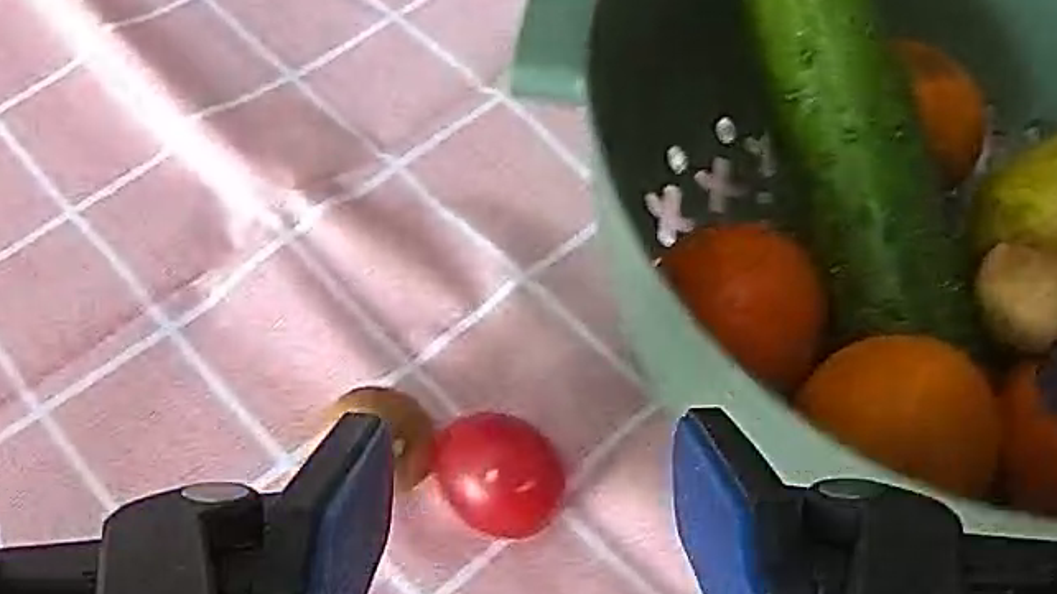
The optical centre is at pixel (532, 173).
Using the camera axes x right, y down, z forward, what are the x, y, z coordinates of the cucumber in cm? 7.2, -1.5, 27.9
